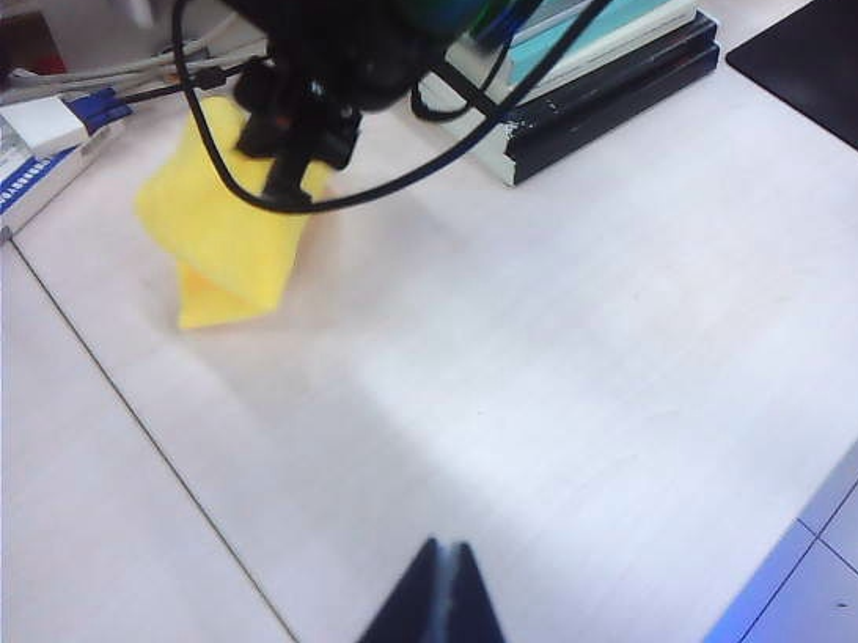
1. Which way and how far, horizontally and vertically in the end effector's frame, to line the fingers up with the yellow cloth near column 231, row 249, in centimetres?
16.6 left / 12.1 down
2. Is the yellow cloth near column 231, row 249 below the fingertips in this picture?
no
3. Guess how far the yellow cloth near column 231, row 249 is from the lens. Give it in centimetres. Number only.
43.4
